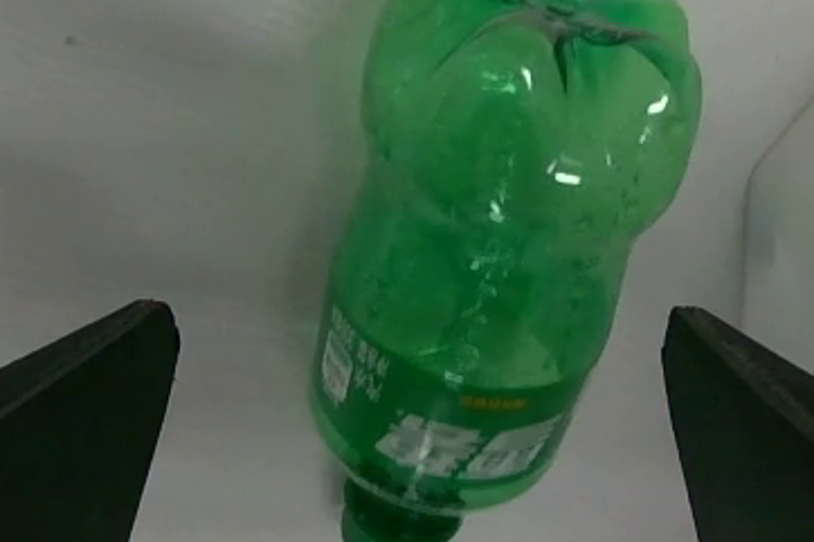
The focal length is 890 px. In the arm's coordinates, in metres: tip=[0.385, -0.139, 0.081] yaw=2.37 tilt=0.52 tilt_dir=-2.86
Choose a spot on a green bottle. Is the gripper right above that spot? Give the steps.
Green bottle: pixel (531, 109)
Where the gripper would land: (391, 272)
Error right in the image ≈ 0.022 m
Error up in the image ≈ 0.035 m
Image right, in the arm's axes = (cos(yaw), sin(yaw)) = (cos(2.37), sin(2.37)) = (-0.717, 0.697)
Image up, in the arm's axes = (-sin(yaw), cos(yaw)) = (-0.697, -0.717)
Move = error right * image right + error up * image up = 0.022 * (-0.717, 0.697) + 0.035 * (-0.697, -0.717) = (-0.040, -0.010) m
New position = tip + move = (0.385, -0.139) + (-0.040, -0.010) = (0.345, -0.149) m
Distance to move = sqrt((-0.040)^2 + (-0.010)^2) = 0.041 m
Lined up (within 0.02 m)? 0.041 >= 0.02, so no
